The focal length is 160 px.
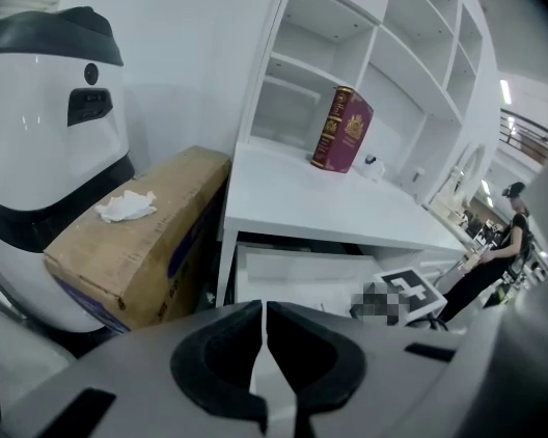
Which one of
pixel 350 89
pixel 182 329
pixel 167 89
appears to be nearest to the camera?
pixel 182 329

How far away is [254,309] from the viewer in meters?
0.089

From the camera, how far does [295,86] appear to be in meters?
0.536

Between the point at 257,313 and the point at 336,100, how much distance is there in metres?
0.476

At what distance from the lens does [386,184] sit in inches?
29.12

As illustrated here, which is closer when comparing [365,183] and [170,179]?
[170,179]

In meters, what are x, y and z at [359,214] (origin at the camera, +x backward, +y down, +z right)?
(-0.237, -0.008, 0.138)

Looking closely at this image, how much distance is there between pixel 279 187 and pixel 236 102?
0.568 metres

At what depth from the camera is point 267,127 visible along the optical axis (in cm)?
62.1

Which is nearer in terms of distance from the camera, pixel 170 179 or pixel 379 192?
pixel 170 179

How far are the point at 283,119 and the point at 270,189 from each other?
0.564 metres

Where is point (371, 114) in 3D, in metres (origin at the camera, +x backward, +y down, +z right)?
(-0.399, -0.324, 0.304)

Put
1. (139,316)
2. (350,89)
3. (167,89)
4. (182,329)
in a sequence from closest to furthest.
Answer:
(182,329)
(139,316)
(350,89)
(167,89)

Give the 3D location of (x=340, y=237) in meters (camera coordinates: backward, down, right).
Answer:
(-0.174, 0.021, 0.078)

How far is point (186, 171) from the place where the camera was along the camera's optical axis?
371 millimetres

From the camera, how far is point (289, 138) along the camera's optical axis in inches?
26.19

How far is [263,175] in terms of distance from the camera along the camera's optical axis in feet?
0.792

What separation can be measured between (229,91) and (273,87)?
0.176 m

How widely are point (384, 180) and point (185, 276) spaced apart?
109.6 cm

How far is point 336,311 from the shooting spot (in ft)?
0.982

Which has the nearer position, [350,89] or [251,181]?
[251,181]

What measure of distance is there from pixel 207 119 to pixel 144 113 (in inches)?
11.59

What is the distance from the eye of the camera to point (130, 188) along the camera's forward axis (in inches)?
9.14
